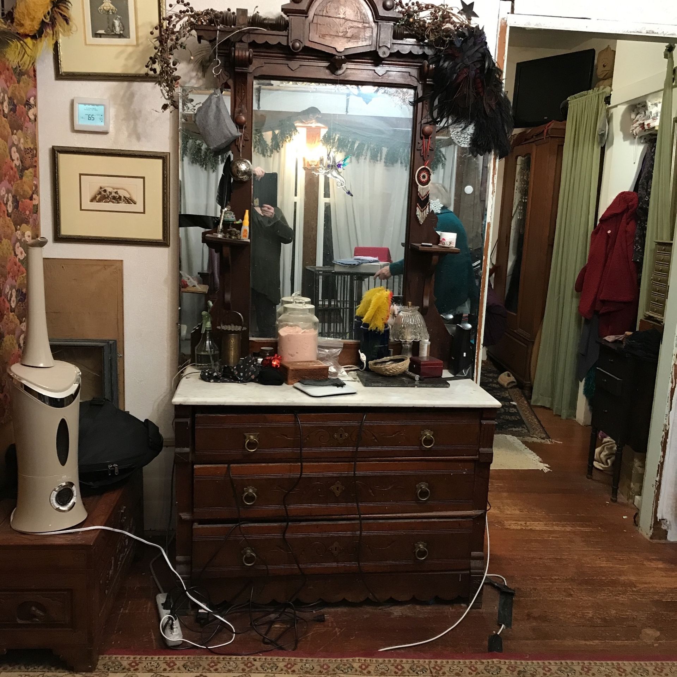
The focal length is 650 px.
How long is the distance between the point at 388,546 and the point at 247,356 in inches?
34.5

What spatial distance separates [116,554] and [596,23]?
2622 mm

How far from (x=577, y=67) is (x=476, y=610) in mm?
4272

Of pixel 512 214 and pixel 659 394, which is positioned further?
pixel 512 214

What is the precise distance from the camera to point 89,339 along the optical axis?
257 centimetres

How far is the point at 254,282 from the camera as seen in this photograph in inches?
98.7

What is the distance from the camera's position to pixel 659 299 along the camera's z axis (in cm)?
311

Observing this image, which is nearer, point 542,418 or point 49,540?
point 49,540

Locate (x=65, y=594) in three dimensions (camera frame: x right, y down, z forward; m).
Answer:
(-0.81, 0.76, 1.94)

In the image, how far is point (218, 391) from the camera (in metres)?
2.21

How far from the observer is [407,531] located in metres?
2.28

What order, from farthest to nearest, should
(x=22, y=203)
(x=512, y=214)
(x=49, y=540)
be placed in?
(x=512, y=214) > (x=22, y=203) > (x=49, y=540)

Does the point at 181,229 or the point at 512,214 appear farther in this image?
the point at 512,214

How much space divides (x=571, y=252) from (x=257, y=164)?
2.96 m

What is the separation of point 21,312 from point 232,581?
125 centimetres

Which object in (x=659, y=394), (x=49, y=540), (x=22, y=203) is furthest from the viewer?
(x=659, y=394)

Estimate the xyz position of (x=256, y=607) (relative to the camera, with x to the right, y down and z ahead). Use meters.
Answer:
(-0.29, 0.94, 2.29)

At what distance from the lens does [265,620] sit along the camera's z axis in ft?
7.33

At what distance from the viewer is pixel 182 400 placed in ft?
6.88

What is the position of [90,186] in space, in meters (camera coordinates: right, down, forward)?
(-0.93, -0.57, 2.45)

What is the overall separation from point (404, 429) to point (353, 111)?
1.19 meters

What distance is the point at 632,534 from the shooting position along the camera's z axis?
3.02 m

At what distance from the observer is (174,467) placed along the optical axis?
247cm
